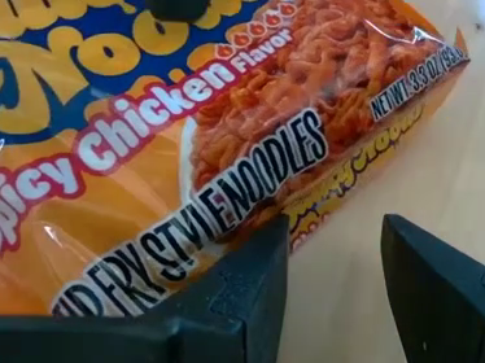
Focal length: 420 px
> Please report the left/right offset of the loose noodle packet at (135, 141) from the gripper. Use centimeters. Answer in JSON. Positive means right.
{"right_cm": -4.5}
